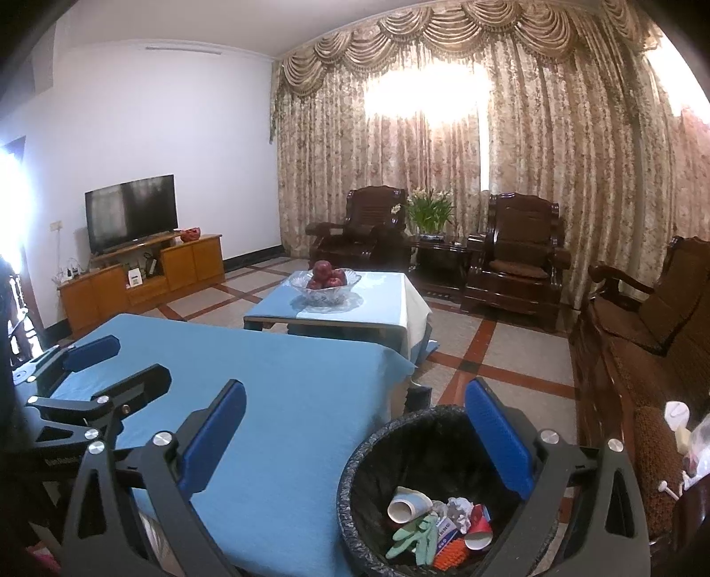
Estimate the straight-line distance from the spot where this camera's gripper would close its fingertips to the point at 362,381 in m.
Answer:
0.481

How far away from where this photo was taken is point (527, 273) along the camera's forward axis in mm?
1776

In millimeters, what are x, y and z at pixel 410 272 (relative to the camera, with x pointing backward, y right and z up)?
(-2680, 550, 299)

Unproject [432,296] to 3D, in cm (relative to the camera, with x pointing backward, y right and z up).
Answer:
(-241.9, 70.3, 5.5)

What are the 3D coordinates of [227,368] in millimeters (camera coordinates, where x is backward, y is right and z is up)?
(-629, -325, -167)

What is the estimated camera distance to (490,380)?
1276 millimetres

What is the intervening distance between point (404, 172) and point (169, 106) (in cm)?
310.6

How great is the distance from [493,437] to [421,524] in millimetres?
476

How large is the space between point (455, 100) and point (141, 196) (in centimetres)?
353.1

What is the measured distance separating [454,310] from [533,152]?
1.778m

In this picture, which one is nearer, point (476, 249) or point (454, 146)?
point (476, 249)

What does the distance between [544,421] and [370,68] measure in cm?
385.8

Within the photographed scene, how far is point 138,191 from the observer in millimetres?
2091

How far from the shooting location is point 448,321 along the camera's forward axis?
6.406 ft

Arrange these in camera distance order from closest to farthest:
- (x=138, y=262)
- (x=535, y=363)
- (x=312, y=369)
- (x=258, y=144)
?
(x=312, y=369), (x=535, y=363), (x=138, y=262), (x=258, y=144)

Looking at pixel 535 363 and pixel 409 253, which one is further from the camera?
pixel 409 253

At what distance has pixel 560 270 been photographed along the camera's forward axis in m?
1.597

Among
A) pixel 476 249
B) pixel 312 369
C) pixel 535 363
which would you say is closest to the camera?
pixel 312 369

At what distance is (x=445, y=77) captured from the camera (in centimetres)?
208.0

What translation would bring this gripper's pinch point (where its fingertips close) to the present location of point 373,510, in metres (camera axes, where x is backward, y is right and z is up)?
(-0.212, 0.027, -0.292)

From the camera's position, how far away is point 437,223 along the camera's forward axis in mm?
2233

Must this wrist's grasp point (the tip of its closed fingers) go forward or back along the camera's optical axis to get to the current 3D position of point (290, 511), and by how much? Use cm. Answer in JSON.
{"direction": "forward", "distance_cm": 16.8}

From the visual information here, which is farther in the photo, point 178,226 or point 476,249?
point 178,226

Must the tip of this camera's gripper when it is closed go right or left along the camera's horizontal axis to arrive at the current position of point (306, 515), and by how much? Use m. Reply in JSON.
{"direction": "left", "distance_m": 0.070}

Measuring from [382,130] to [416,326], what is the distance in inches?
102.52

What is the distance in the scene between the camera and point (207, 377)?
59.0 centimetres

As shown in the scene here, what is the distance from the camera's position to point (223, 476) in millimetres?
341
